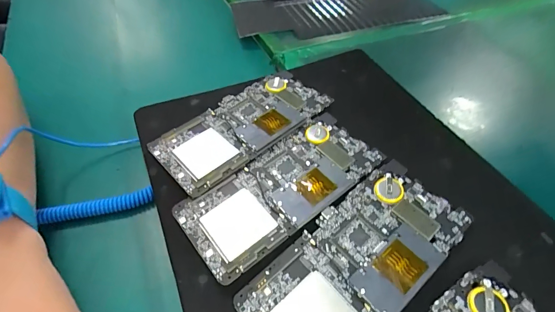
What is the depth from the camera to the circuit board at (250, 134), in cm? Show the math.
Edge pixels: (167, 172), (302, 84)
Physical size across the view: about 14.1 cm
Size in the image = sqrt((302 - 167)^2 + (172 - 84)^2) = 161 px
Focal length: about 320 px
Depth = focal length * physical size / size in the image = 320 * 14.1 / 161 = 28.0 cm
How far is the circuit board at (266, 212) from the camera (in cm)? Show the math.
Edge pixels: (195, 250), (357, 139)
Physical size across the view: about 14.8 cm
Size in the image = sqrt((357 - 195)^2 + (250 - 139)^2) = 196 px
Depth = focal length * physical size / size in the image = 320 * 14.8 / 196 = 24.2 cm
